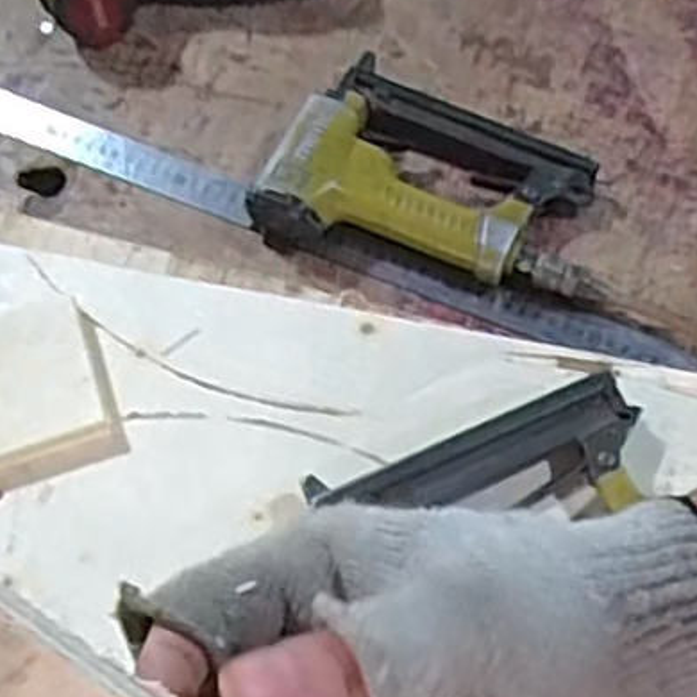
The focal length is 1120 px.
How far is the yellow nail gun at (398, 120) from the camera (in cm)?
72.8
